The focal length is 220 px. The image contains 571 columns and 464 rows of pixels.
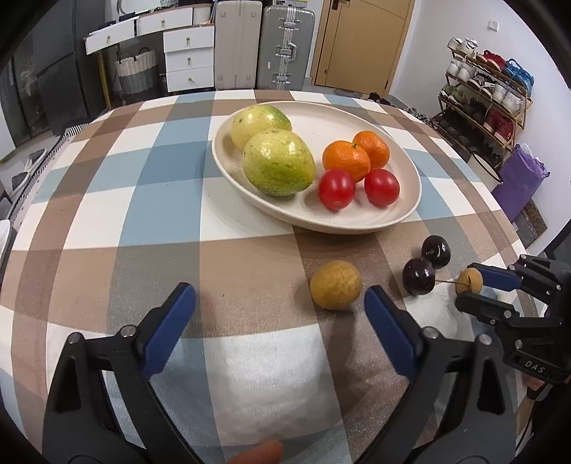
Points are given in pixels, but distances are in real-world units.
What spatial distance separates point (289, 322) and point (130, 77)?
6.732ft

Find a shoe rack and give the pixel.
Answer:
(489, 93)

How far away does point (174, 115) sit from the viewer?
29.7 centimetres

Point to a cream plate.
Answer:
(357, 225)

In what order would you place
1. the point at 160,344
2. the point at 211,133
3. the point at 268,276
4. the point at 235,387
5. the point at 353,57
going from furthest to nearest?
the point at 353,57, the point at 211,133, the point at 268,276, the point at 235,387, the point at 160,344

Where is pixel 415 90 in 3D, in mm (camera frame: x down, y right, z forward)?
(-1675, 1708, 1972)

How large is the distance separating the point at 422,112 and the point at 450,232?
2.667m

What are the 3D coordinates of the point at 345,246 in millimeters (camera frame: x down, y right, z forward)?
(19, 56, 179)

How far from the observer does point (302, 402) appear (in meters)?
0.101

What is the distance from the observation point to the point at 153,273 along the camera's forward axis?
142mm

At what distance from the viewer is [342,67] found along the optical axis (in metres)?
2.133

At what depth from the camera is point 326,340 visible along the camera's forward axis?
129 mm

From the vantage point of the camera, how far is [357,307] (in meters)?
0.146

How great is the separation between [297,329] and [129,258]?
0.455ft

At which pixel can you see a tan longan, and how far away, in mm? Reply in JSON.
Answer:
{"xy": [335, 285], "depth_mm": 126}

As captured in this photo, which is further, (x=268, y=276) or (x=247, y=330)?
(x=268, y=276)

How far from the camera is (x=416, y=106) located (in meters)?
2.043

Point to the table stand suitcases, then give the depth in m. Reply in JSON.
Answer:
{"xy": [286, 46], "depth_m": 1.397}

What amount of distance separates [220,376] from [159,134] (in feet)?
0.976

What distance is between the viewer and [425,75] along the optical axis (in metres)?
1.719

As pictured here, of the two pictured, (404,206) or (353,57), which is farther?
(353,57)

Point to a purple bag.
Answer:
(521,178)
